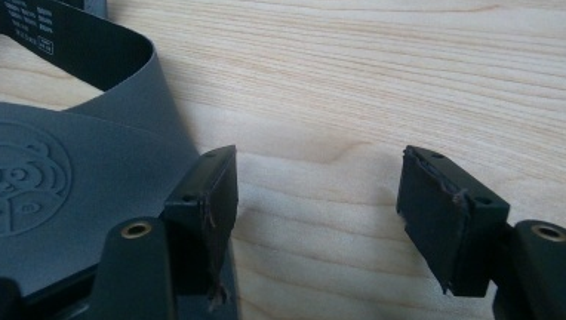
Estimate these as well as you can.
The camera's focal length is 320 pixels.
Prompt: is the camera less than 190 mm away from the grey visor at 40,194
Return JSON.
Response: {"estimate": true}

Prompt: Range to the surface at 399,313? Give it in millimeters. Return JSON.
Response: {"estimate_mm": 96}

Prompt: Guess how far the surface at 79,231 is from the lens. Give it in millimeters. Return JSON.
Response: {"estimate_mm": 83}

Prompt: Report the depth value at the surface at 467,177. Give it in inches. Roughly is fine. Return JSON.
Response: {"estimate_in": 3}

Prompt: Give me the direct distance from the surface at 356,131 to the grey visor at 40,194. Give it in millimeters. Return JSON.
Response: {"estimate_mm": 103}

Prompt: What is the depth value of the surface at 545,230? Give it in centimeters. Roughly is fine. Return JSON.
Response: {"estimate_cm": 6}

